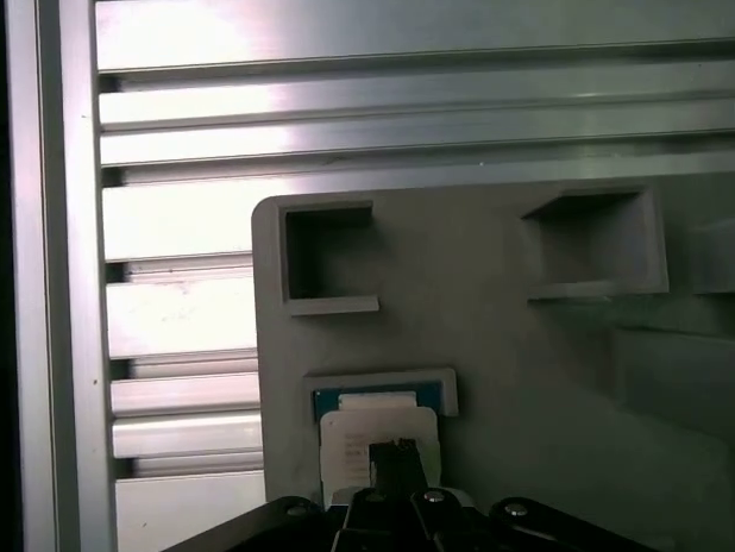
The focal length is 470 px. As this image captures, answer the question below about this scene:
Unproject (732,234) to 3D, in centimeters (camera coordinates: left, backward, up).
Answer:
(-13.3, -17.1, 1.5)

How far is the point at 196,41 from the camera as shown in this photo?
0.198 metres

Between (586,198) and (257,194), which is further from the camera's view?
(257,194)

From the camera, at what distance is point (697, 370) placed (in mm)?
145

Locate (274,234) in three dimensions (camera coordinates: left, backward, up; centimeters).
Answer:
(3.0, -15.1, 1.3)

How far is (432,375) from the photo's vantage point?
0.577 ft

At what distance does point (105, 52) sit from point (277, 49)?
0.073m

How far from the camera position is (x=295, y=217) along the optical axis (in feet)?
0.519

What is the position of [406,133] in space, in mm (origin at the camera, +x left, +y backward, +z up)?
(-16, -199, 60)

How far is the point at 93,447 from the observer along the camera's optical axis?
0.621ft

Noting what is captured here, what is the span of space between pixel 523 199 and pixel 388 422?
0.339 feet

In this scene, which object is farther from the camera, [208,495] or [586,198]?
[208,495]

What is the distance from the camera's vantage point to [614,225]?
17.0 cm

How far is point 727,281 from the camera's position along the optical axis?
6.90 inches

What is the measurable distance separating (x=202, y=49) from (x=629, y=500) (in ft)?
0.835

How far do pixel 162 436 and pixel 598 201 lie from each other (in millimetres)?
190

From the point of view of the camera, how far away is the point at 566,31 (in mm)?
202

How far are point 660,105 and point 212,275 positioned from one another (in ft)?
0.668

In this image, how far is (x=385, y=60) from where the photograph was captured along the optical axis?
0.200 m

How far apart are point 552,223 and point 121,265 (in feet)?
0.583
